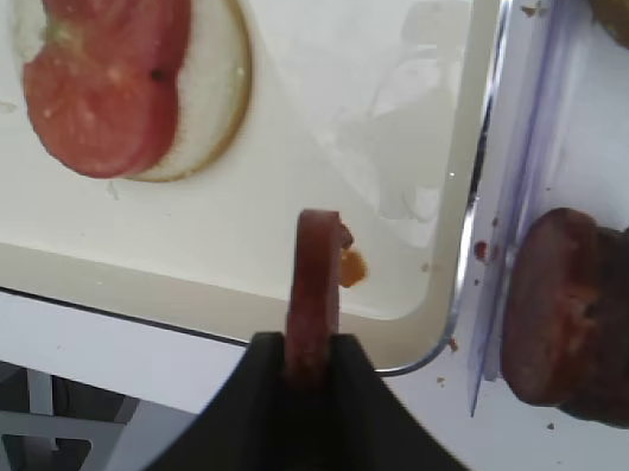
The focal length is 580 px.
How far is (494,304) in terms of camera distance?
0.219 m

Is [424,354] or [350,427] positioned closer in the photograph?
[350,427]

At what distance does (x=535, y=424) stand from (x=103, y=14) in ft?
0.723

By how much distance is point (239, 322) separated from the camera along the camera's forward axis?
0.232 m

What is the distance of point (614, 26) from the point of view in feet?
0.453

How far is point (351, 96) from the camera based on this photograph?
0.206 m

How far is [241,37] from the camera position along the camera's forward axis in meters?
0.202

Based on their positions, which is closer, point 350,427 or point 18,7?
point 350,427

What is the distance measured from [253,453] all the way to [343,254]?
0.151 m

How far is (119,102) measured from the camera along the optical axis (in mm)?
202

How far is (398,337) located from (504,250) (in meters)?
0.051

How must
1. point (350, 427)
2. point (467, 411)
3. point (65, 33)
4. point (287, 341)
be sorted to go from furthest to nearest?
point (467, 411) → point (65, 33) → point (287, 341) → point (350, 427)

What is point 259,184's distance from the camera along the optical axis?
226 millimetres

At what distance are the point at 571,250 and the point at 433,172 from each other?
0.061 meters

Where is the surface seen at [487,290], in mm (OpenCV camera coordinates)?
(65, 20, 219)

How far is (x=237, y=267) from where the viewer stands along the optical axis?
24.2cm

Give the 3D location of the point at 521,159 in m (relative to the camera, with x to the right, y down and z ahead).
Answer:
(0.071, -0.026, 0.200)

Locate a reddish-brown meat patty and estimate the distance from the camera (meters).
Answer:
(313, 274), 0.112 meters
